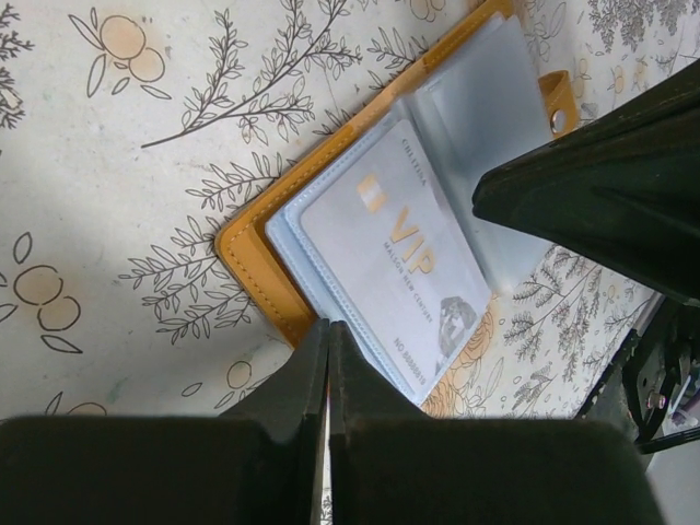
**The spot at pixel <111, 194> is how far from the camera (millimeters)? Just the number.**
111

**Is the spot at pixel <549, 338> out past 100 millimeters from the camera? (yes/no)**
Yes

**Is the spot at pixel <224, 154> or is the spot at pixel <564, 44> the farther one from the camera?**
spot at pixel <564, 44>

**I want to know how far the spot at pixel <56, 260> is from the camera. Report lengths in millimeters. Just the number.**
105

